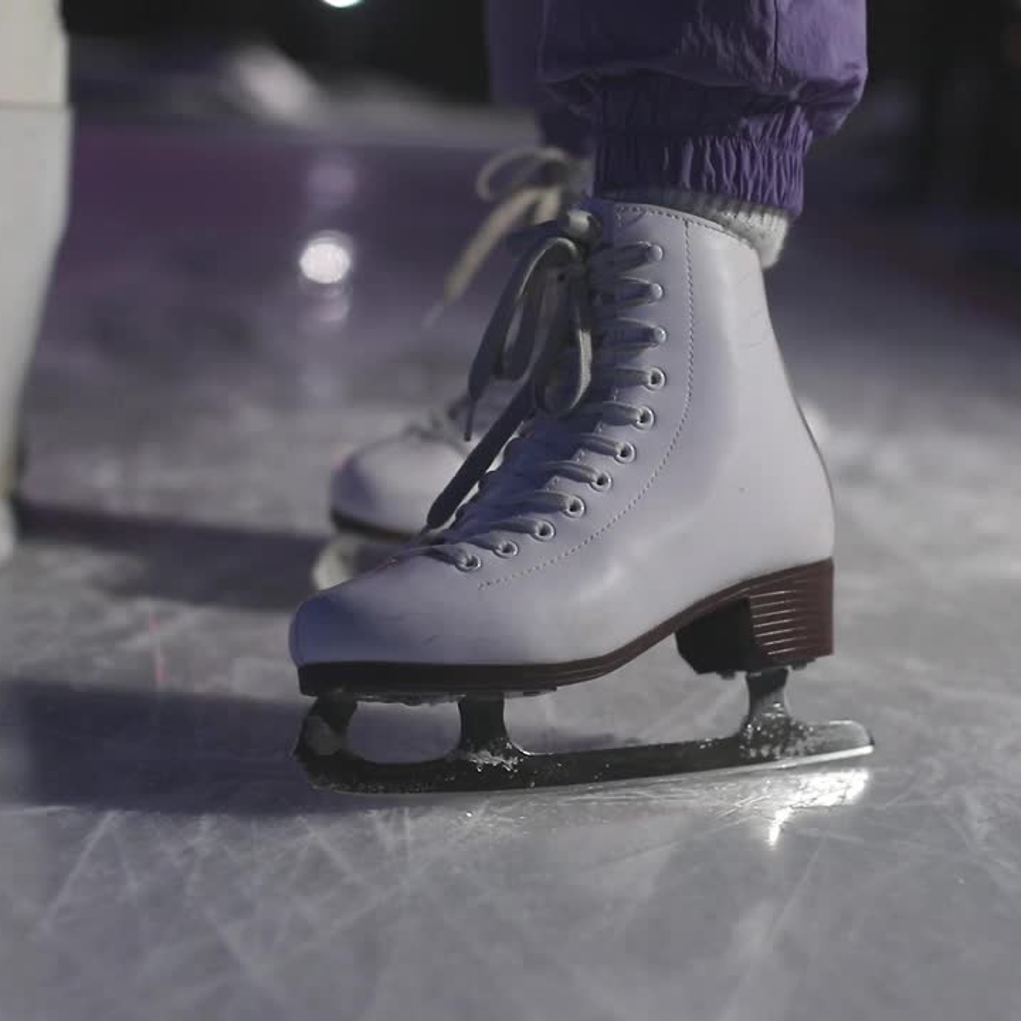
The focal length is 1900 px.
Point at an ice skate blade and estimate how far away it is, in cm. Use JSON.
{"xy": [572, 769], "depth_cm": 87.3}
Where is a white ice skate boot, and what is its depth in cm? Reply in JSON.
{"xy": [603, 522], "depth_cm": 85.8}
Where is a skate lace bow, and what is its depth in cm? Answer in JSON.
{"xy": [555, 387], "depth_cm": 88.1}
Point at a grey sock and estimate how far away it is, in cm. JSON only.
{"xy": [726, 214], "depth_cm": 87.9}
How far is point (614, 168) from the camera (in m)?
0.88
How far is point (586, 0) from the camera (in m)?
0.84
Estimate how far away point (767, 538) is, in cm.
89.4
